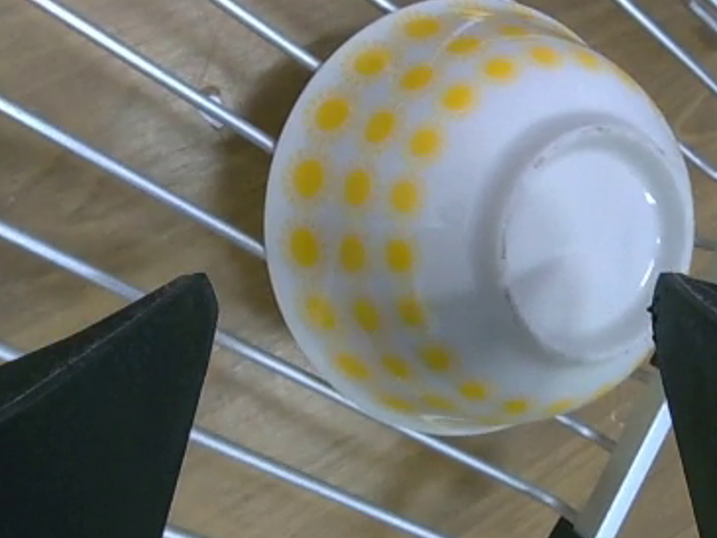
the patterned bowl at pixel (480, 203) real width = 4.2 inches
